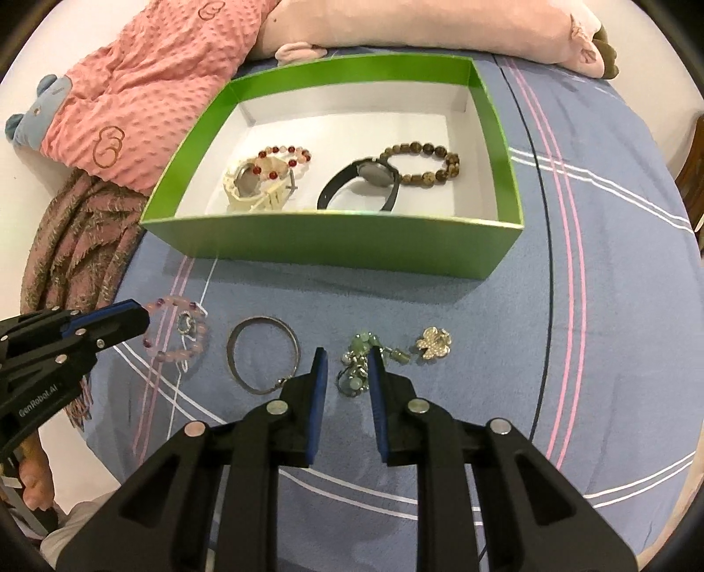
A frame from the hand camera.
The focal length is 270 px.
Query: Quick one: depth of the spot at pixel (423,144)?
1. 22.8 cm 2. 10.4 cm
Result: 1
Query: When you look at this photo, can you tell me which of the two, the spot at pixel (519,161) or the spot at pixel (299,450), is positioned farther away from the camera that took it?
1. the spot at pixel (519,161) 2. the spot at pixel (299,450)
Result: 1
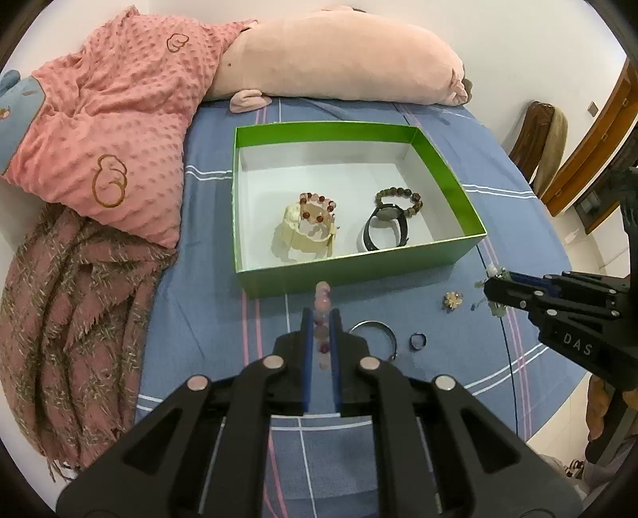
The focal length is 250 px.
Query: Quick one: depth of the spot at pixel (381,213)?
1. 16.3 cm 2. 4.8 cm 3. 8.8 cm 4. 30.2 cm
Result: 4
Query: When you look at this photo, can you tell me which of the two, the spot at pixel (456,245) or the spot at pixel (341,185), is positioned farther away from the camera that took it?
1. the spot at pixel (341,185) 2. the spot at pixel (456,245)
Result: 1
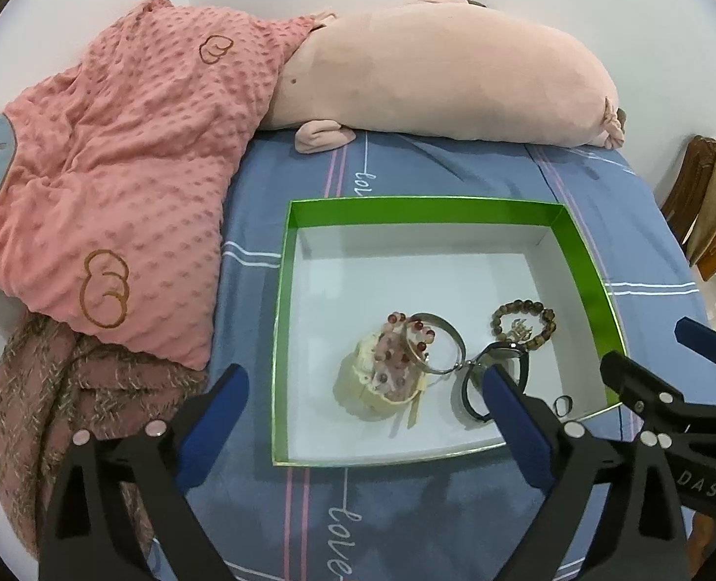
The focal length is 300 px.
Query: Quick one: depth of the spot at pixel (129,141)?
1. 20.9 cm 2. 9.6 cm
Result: 1
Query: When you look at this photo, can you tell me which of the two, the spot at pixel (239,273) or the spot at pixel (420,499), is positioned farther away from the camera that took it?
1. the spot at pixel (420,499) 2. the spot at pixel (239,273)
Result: 2
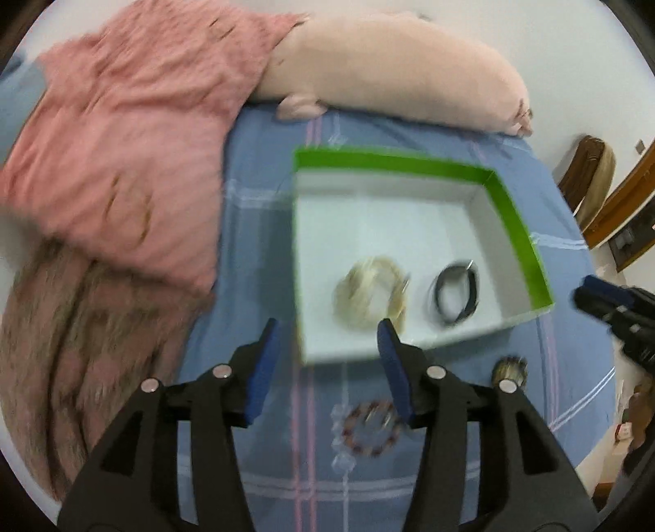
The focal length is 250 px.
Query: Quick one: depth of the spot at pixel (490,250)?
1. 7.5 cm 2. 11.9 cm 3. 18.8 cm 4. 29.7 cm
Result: 4
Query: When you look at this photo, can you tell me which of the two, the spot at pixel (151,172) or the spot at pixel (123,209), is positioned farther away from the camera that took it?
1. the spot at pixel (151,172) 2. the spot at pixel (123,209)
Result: 1
